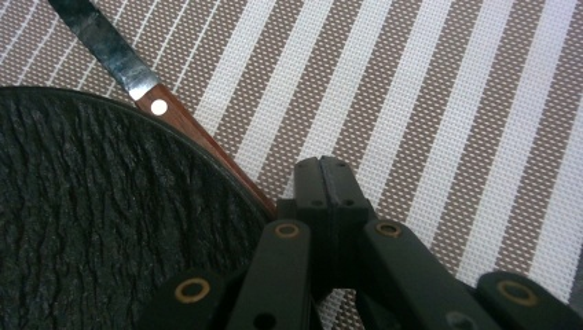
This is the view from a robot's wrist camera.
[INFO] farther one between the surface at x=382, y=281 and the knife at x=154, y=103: knife at x=154, y=103
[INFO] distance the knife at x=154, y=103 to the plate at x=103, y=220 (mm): 45
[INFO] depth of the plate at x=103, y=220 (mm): 100
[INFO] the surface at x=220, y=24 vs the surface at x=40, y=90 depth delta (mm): 28
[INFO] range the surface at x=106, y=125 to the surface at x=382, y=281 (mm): 94
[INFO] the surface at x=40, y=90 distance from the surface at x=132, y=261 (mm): 64
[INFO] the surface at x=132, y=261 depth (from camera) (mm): 98
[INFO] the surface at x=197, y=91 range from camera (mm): 121
